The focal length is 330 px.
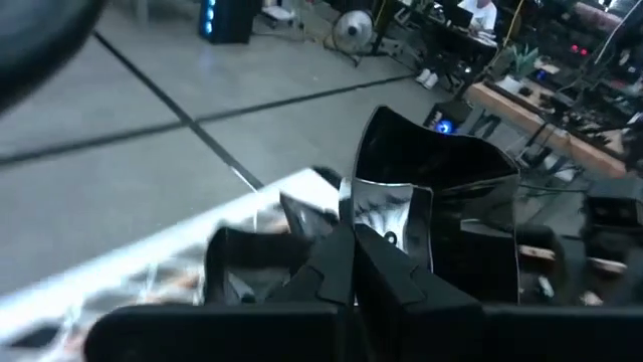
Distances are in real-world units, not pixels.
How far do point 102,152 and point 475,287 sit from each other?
194.1 cm

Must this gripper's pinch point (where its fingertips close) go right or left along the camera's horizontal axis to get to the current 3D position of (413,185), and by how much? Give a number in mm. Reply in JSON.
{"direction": "right", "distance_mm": 31}

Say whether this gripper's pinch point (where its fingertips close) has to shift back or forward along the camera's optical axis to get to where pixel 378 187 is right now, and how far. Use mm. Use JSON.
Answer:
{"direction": "forward", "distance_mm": 34}

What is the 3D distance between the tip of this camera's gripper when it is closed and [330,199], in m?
0.240

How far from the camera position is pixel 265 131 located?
2.271m

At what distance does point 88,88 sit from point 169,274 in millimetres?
2296

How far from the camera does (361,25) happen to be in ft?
11.612

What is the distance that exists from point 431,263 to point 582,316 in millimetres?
109

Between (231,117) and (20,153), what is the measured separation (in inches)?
44.46

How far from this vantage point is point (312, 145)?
7.645 ft

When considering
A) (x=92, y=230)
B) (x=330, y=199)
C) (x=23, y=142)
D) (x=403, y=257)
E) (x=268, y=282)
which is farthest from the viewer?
(x=23, y=142)

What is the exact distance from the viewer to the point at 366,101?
3230 mm

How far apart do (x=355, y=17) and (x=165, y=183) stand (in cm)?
286.0

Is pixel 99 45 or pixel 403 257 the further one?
pixel 99 45

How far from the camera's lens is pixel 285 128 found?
2376 mm

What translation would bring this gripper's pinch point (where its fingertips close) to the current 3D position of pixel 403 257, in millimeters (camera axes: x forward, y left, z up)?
(-31, -9, 1)

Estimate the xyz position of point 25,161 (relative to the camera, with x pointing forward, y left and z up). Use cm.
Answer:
(146.4, 135.6, 10.3)

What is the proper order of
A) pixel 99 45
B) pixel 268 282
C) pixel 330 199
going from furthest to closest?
pixel 99 45
pixel 330 199
pixel 268 282

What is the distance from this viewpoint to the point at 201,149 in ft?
6.261

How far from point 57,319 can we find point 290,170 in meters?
1.841

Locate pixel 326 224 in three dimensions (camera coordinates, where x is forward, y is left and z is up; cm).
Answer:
(29.5, -0.2, -3.7)

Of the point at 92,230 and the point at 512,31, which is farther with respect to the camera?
the point at 512,31

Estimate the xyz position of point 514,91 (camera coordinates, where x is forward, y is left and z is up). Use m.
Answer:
(1.766, -1.047, 0.509)

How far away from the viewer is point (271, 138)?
2231 millimetres

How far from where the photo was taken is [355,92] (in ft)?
10.795

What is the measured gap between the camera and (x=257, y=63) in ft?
10.022

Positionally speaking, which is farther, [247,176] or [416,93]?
[416,93]
